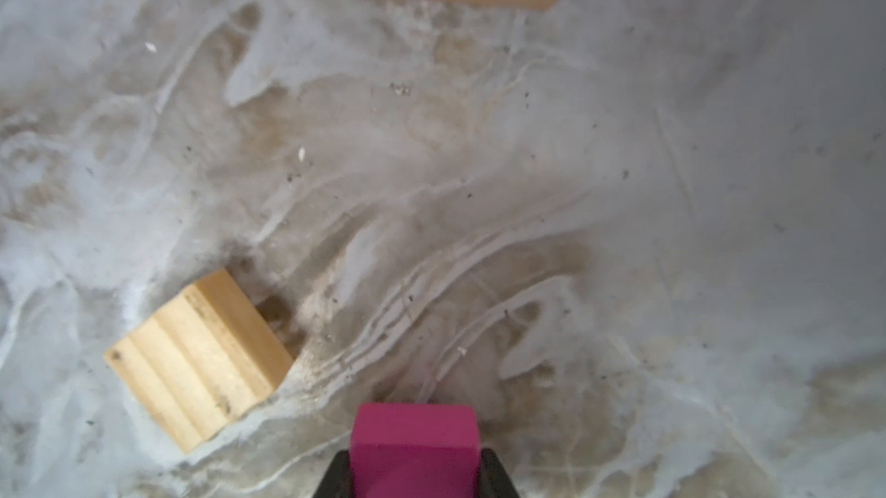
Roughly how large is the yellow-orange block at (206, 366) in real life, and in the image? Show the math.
Real size ≈ 2.9 cm
Edge pixels: (160, 308), (243, 413)
Size in pixels = √((243 - 160)² + (413 - 308)²) = 134 px
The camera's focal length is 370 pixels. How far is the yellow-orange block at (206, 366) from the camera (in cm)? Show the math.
Depth = focal length · real size / size in pixels = 370 · 2.9 / 134 = 8.0 cm
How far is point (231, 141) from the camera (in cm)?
9.0
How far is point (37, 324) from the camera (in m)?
0.099
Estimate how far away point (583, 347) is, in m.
0.099
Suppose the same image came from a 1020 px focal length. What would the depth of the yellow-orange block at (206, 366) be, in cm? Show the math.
Depth = focal length · real size / size in pixels = 1020 · 2.9 / 134 = 22.1 cm
